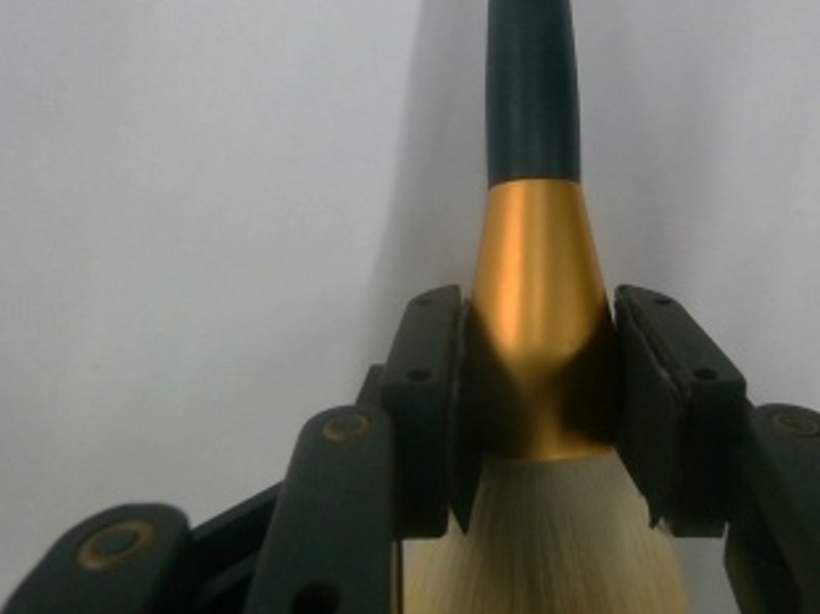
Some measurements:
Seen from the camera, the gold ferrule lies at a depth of 0.083m.
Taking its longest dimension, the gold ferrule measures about 0.040m.
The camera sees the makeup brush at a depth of 0.078m.
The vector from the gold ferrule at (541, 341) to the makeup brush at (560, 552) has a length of 0.029m.
